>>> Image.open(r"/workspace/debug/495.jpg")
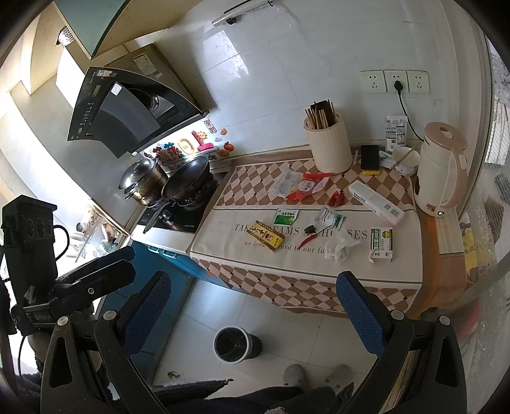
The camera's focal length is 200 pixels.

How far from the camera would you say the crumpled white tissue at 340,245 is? About 49.3 centimetres.
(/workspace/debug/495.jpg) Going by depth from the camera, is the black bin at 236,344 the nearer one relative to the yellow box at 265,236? No.
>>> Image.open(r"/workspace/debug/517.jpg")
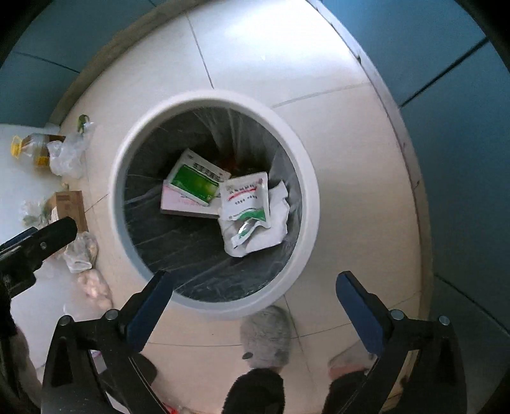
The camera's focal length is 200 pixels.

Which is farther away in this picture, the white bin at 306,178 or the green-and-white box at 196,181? The green-and-white box.
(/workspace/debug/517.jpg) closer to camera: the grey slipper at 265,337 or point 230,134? Point 230,134.
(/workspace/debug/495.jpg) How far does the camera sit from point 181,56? About 59.1 centimetres.
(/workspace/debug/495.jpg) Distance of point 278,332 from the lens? About 104.4 centimetres.
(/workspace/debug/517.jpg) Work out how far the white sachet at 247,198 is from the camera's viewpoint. About 25.7 centimetres.
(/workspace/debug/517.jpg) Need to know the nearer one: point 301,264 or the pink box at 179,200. Point 301,264.
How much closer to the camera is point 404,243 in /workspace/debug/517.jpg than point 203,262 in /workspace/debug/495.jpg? 38.8 centimetres.
